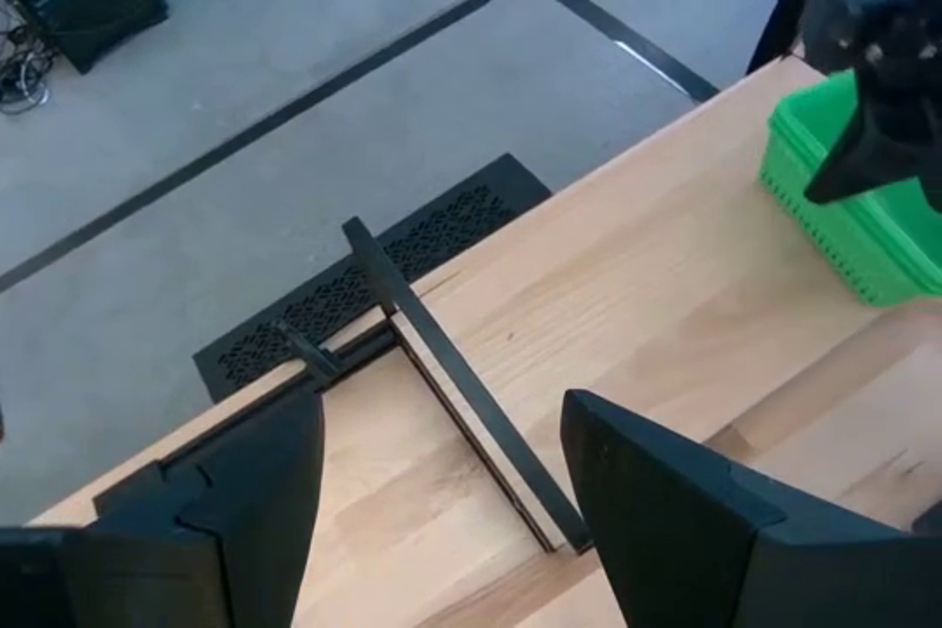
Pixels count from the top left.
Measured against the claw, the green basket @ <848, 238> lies right.
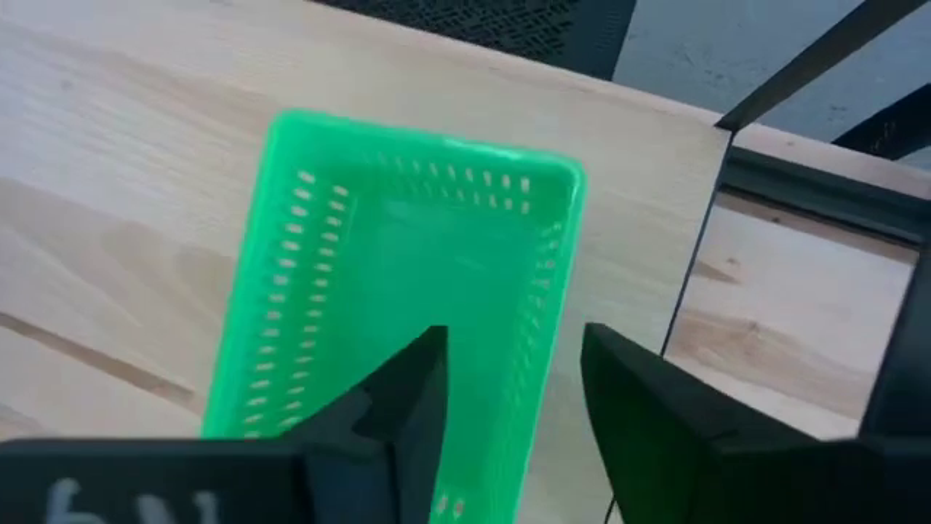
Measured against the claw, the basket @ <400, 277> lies left.
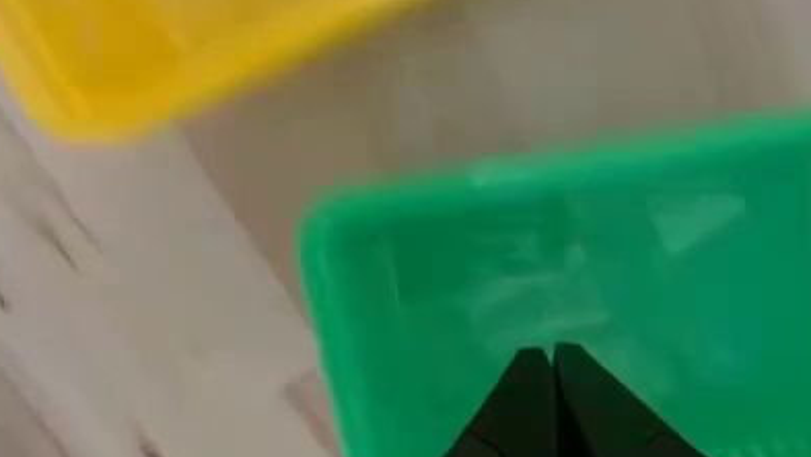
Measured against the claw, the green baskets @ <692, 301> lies right.
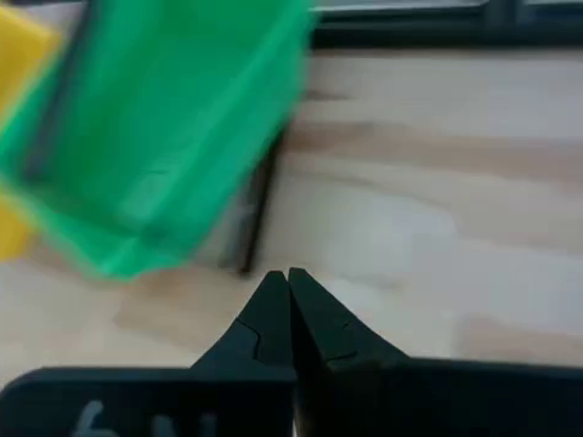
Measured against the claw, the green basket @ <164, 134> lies left.
